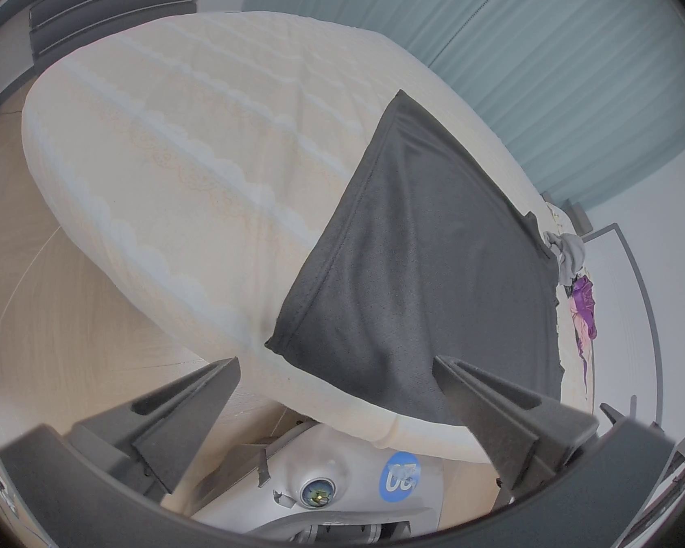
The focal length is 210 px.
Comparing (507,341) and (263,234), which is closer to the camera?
(263,234)

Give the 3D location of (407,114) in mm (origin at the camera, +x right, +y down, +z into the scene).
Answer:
(108, -257, 282)

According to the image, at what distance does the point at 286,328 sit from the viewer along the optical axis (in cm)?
11.6

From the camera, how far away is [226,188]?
0.120 metres

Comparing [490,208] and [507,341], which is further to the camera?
[490,208]

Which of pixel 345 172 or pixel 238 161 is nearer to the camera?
pixel 238 161

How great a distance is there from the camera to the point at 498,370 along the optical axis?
0.630 feet

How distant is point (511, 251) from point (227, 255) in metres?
0.414

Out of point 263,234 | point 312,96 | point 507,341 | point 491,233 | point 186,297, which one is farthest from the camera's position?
point 491,233

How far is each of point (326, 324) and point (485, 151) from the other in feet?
2.288

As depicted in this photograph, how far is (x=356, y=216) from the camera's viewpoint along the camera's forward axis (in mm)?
161

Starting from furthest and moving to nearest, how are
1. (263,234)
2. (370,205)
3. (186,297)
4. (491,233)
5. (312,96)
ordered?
(491,233), (312,96), (370,205), (263,234), (186,297)

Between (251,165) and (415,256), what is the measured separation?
0.482 ft

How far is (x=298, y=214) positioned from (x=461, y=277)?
17.3cm

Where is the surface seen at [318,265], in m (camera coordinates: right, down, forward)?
(-0.015, -0.006, 0.136)

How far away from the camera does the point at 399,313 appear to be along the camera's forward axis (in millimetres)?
148

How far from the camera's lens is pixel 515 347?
0.225m

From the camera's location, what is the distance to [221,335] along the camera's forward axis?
10.8 centimetres

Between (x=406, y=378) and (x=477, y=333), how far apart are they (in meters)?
0.103

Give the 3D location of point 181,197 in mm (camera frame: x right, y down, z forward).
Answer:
(-99, -45, 105)

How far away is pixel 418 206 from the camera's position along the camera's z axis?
204mm

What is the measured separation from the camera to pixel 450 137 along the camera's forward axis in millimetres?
319

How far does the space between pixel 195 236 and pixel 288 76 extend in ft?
0.760
